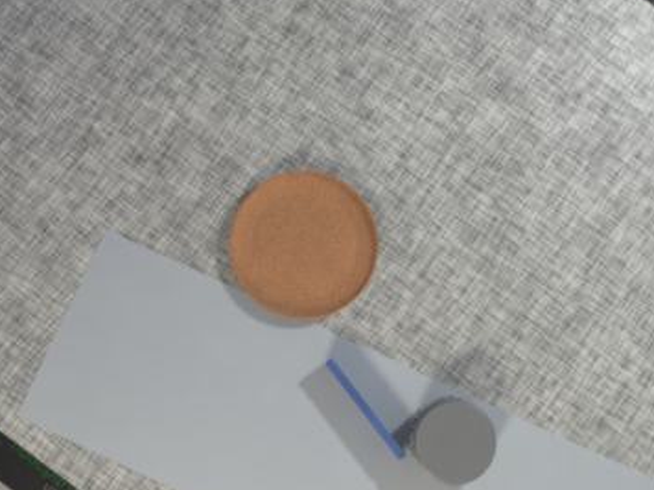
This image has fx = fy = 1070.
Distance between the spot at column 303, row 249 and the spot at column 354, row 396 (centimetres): 16.0 centimetres
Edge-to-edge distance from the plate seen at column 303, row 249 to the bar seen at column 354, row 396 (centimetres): 4.2 centimetres
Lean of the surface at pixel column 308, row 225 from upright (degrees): 90 deg
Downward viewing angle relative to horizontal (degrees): 86 deg
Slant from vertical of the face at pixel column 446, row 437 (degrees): 90 deg
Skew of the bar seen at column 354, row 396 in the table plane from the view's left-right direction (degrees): 52 deg
